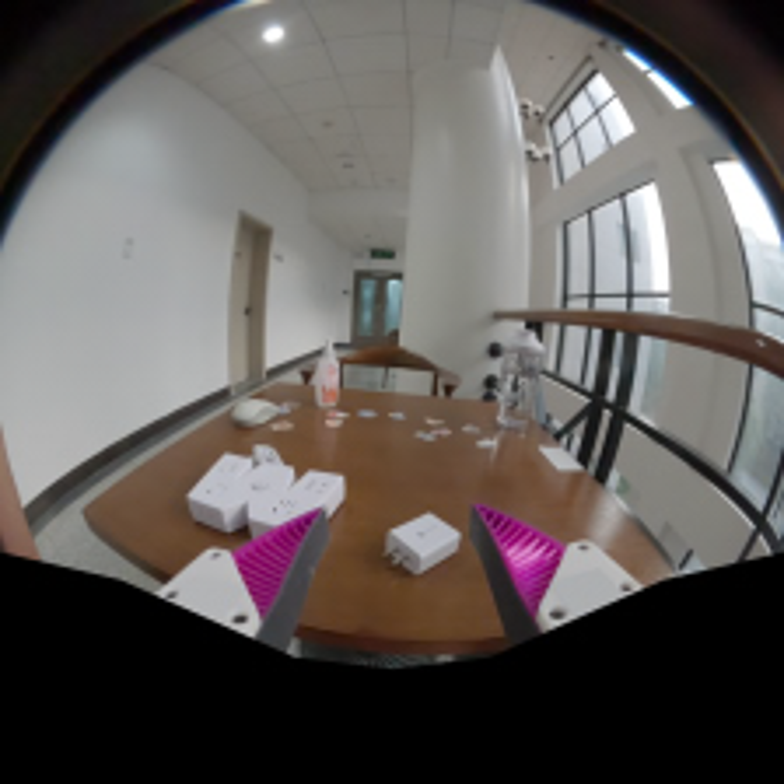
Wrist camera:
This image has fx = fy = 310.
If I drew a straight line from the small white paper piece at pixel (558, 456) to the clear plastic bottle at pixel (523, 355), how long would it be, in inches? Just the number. 7.8
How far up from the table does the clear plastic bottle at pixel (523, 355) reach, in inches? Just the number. 7.3
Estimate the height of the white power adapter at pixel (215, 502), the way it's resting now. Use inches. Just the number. 1.3
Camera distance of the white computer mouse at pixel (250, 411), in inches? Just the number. 20.0
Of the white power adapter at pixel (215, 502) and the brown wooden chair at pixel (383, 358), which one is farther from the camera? brown wooden chair
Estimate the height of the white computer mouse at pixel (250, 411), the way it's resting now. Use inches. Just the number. 1.3
